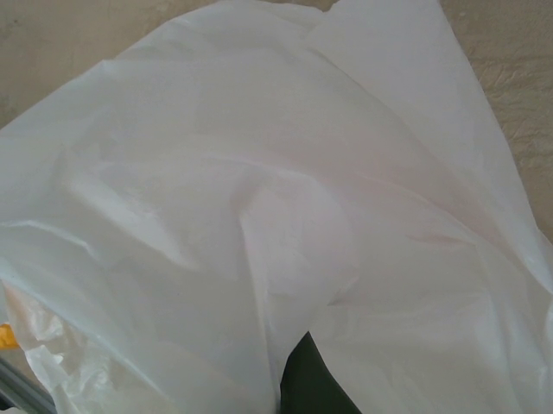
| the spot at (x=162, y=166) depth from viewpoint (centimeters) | 26 |
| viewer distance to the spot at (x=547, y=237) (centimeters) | 19 |
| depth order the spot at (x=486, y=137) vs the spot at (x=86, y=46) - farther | spot at (x=86, y=46) |
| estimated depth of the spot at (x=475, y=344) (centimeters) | 20 |
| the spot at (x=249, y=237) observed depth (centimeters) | 24 |
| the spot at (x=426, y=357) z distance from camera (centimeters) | 21 |
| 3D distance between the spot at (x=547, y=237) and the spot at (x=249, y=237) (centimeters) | 18 |
